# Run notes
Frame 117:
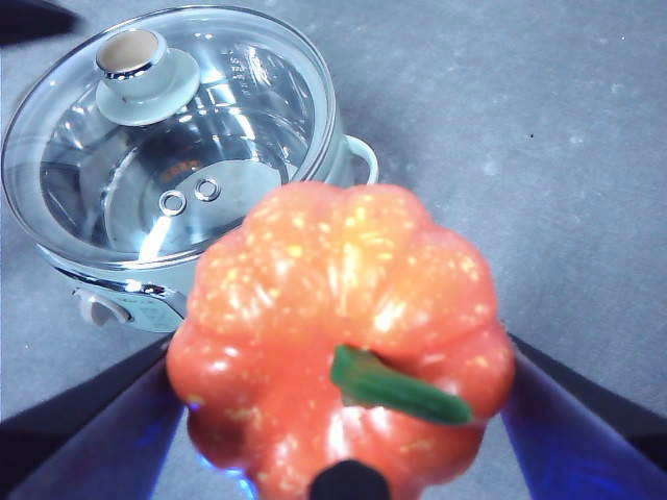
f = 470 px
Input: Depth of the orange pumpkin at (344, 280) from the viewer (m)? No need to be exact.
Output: 0.09 m.
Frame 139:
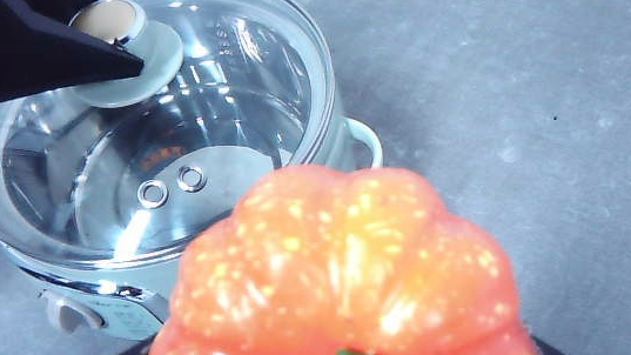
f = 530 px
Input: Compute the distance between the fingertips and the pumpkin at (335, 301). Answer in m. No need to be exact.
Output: 0.05 m.
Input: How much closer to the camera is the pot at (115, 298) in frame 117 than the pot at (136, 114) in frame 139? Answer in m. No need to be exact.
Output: 0.13 m.
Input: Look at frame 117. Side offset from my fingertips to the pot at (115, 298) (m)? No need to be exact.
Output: Left: 0.15 m.
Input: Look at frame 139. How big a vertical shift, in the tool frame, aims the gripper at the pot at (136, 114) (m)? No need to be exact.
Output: Up: 0.01 m.
